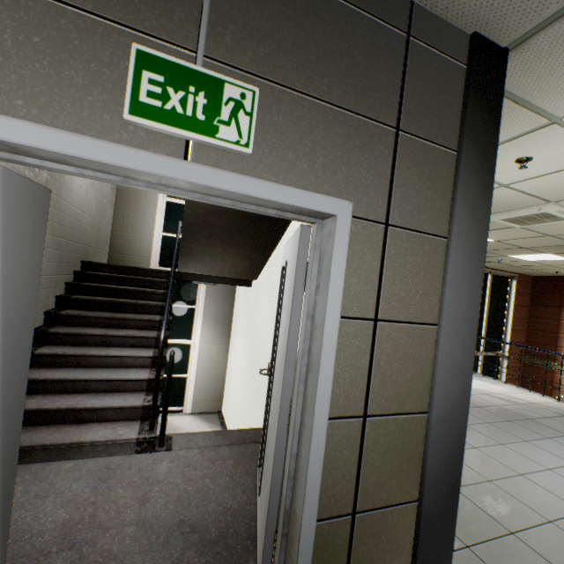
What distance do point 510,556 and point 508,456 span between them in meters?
1.75

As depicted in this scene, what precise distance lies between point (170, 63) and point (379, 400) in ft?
5.82

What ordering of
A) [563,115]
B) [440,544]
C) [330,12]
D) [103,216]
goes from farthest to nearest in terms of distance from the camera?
[103,216], [563,115], [440,544], [330,12]

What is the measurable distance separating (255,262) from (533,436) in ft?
16.1

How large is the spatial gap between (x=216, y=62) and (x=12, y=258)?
48.3 inches

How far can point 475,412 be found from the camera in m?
4.66

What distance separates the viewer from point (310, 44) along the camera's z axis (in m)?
1.29

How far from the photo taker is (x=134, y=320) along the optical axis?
395 centimetres

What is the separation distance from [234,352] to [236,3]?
250 inches

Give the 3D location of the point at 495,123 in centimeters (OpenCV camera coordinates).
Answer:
(128, -94, 168)

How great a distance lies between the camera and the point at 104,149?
1.01 m

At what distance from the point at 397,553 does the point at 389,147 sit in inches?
87.0

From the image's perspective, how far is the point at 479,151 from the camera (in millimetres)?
1644

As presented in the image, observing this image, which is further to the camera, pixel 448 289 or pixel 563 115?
pixel 563 115

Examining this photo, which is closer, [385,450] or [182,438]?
[385,450]

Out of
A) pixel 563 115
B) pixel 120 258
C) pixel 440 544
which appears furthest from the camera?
pixel 120 258

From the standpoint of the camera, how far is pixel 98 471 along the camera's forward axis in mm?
2359

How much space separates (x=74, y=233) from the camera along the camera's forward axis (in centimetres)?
425

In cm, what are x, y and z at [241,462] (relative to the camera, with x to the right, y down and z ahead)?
(-38, 173, 270)

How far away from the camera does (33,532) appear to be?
1777mm

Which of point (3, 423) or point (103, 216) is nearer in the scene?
point (3, 423)

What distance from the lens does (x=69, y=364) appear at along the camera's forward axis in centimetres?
320

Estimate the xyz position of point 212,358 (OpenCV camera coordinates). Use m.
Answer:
(-1.79, 1.97, 7.30)
